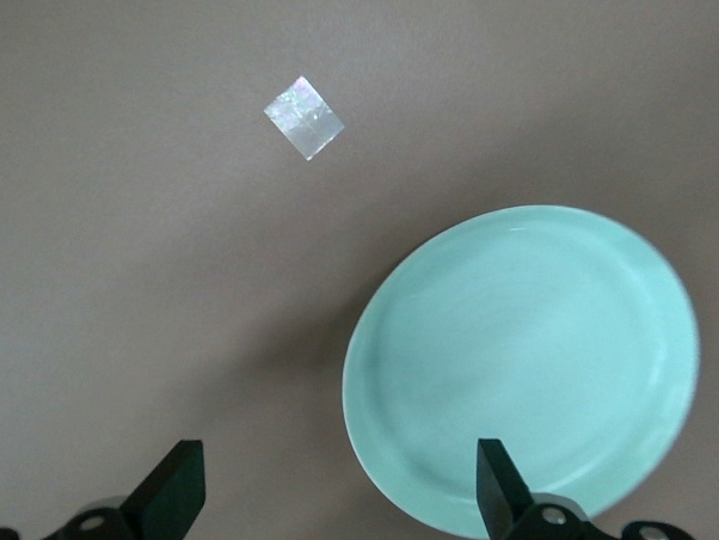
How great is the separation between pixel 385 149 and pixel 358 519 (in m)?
0.205

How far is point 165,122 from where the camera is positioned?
0.211m

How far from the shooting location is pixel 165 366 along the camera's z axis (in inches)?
9.27

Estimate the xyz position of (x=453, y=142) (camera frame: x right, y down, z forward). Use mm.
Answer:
(45, -61, 221)

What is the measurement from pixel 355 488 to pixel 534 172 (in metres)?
0.195

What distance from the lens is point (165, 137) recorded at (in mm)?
212

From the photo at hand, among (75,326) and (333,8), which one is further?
(75,326)

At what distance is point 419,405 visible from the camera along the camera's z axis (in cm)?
24.6

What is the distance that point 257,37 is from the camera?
206 mm

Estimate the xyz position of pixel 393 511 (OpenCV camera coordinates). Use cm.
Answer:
(2.0, 14.0, 26.4)

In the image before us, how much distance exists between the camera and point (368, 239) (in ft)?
0.751

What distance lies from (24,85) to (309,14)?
0.420 feet

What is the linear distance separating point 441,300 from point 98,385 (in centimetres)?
17.9

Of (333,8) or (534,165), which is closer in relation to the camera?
(333,8)

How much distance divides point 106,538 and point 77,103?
7.25 inches

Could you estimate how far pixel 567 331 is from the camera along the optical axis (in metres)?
0.243

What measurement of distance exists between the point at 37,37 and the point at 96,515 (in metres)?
0.197

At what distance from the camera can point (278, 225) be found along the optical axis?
0.224 meters

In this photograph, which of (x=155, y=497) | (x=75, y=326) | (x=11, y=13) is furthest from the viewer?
(x=75, y=326)

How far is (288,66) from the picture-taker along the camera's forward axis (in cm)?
20.9

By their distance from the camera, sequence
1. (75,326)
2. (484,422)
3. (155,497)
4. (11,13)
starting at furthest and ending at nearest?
1. (484,422)
2. (75,326)
3. (11,13)
4. (155,497)

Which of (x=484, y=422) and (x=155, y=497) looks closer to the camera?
(x=155, y=497)

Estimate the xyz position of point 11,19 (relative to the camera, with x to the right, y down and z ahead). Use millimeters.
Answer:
(-146, -105, 198)
